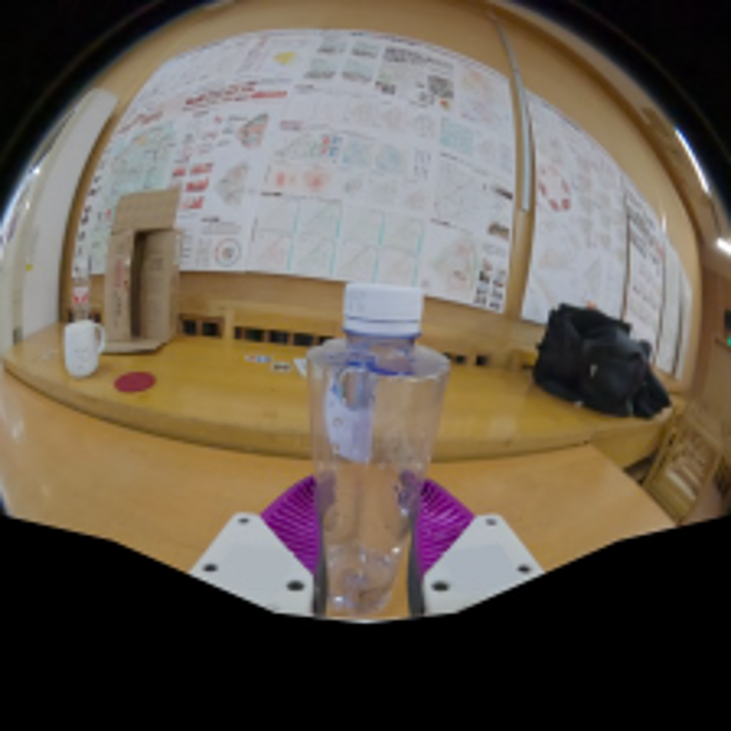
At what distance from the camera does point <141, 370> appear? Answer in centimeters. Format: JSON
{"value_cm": 43.7}
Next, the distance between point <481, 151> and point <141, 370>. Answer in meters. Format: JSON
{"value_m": 1.173}
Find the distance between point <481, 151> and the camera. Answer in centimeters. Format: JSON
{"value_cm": 72.2}
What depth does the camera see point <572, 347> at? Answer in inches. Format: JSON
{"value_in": 25.5}
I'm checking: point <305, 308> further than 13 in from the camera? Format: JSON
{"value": true}
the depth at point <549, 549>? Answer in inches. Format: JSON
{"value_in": 9.6}
